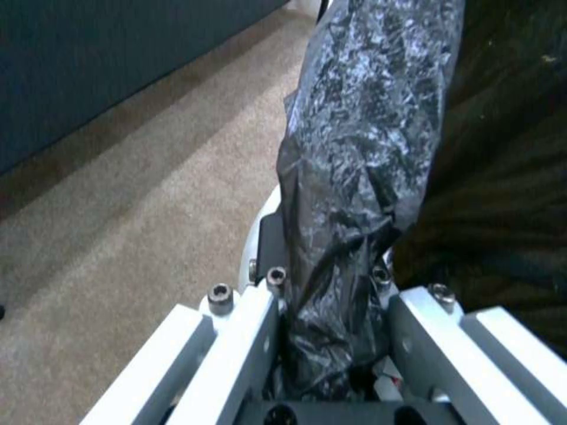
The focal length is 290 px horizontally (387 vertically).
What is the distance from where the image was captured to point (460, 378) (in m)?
0.065

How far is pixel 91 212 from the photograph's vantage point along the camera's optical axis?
20.26 inches

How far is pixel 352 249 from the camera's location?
3.38 inches

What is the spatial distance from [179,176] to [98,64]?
0.242 metres

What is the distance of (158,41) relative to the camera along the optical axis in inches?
16.90

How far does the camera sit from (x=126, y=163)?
578 mm

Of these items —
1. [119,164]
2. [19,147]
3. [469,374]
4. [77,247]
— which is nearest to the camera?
[469,374]

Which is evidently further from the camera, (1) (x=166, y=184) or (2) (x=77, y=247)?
(1) (x=166, y=184)

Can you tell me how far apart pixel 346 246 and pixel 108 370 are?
17.63 inches

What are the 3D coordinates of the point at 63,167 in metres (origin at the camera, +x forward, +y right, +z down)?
(0.544, -0.417, -0.062)

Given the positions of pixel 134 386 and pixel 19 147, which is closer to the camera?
pixel 134 386

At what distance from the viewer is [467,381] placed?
0.206ft

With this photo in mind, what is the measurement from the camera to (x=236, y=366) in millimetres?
69

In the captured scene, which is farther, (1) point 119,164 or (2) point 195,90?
(2) point 195,90

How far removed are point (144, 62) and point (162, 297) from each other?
0.899 ft

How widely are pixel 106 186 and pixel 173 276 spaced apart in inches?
7.81

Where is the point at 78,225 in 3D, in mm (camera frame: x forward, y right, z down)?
(497, -355, 18)

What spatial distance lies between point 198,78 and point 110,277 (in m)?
0.449

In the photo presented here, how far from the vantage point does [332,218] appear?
86 millimetres

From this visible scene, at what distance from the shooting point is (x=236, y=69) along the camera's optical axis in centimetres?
80.7

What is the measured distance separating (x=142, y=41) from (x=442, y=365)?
46.1 cm

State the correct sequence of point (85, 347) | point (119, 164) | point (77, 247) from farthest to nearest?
point (119, 164)
point (77, 247)
point (85, 347)

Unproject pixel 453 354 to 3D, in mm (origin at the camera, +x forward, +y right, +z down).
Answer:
(69, 41, 26)
